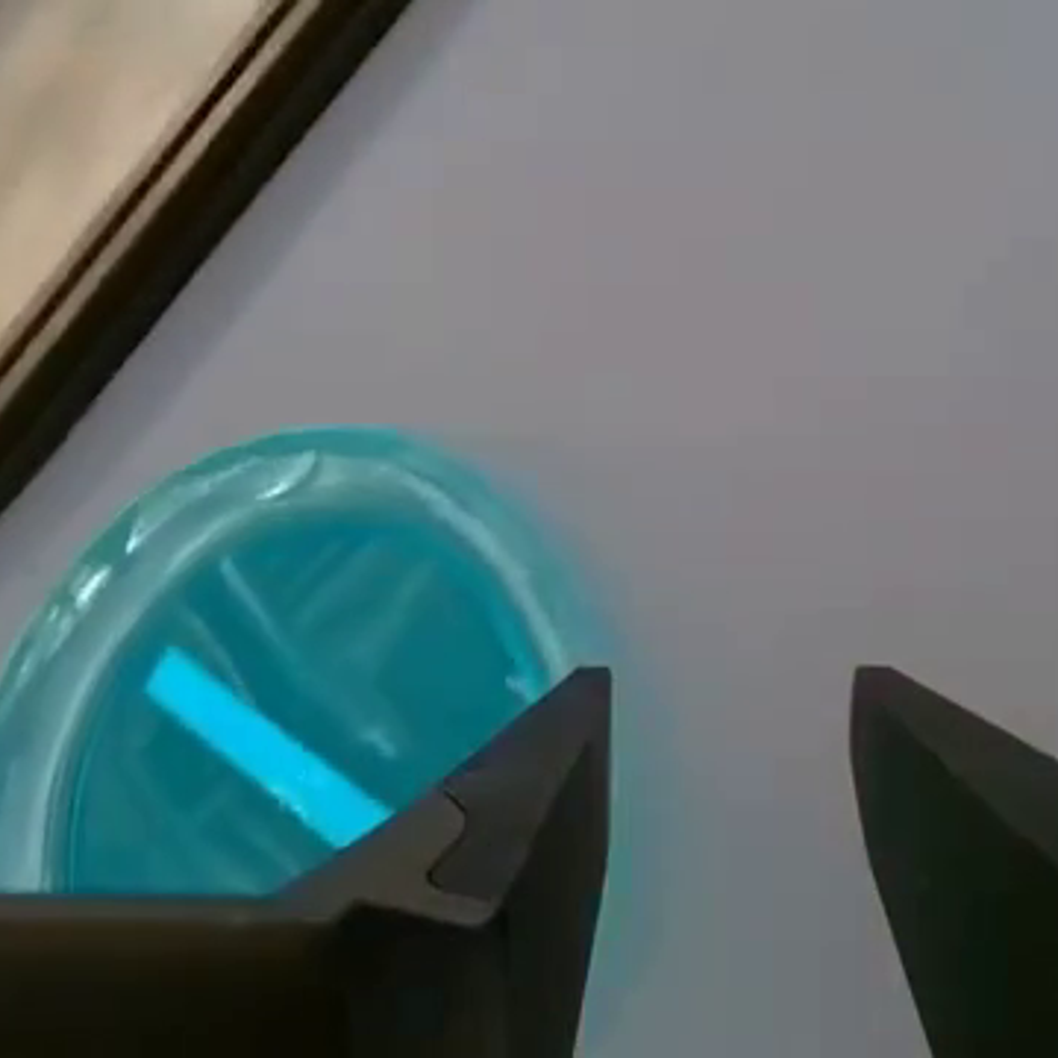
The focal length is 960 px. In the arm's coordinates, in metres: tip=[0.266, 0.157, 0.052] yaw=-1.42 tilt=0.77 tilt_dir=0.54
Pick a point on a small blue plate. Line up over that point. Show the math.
Small blue plate: at (265, 706)
Where the gripper would land: (825, 764)
Gap right in the image: about -0.120 m
Gap up in the image: about 0.016 m
Image right, in the arm's axes = (cos(yaw), sin(yaw)) = (cos(-1.42), sin(-1.42)) = (0.150, -0.989)
Image up, in the arm's axes = (-sin(yaw), cos(yaw)) = (0.989, 0.150)
Move = gap right * image right + gap up * image up = -0.120 * (0.150, -0.989) + 0.016 * (0.989, 0.150) = (-0.002, 0.121) m
Goal = tip + move = (0.266, 0.157) + (-0.002, 0.121) = (0.264, 0.278) m
Distance to move = sqrt((-0.002)^2 + 0.121^2) = 0.121 m
Lined up already (within 0.02 m)? 0.121 >= 0.02, so no
